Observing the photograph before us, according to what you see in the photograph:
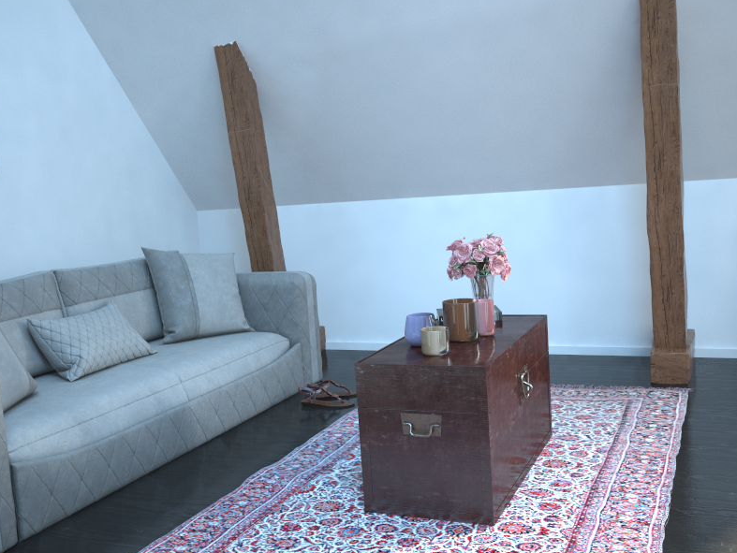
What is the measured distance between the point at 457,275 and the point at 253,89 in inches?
83.7

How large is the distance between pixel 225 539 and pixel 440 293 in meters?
2.78

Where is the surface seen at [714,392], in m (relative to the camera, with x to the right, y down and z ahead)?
(1.57, 0.53, 3.82)

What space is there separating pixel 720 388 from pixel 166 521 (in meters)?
2.59

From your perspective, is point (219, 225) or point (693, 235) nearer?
point (693, 235)

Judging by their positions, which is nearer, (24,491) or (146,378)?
(24,491)

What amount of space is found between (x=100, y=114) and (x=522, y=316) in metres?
2.87

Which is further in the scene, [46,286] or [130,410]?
[46,286]

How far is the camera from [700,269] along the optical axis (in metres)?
4.48

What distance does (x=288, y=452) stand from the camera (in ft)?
10.9

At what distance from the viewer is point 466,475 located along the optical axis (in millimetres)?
2521

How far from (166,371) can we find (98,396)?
405 mm

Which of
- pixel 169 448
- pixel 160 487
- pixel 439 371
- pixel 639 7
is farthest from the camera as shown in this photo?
pixel 639 7

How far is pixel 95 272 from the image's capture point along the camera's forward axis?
387 cm

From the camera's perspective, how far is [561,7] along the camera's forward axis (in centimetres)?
388

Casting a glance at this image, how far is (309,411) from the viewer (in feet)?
12.9

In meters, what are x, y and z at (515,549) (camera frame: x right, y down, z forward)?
(0.41, 0.76, 2.34)

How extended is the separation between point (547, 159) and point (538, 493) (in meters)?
2.32

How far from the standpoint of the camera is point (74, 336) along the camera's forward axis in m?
3.40

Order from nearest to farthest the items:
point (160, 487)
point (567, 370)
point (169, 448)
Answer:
point (160, 487) → point (169, 448) → point (567, 370)

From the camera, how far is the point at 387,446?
261cm

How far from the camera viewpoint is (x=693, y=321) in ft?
14.8

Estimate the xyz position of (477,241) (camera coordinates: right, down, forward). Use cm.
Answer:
(41, -13, 312)
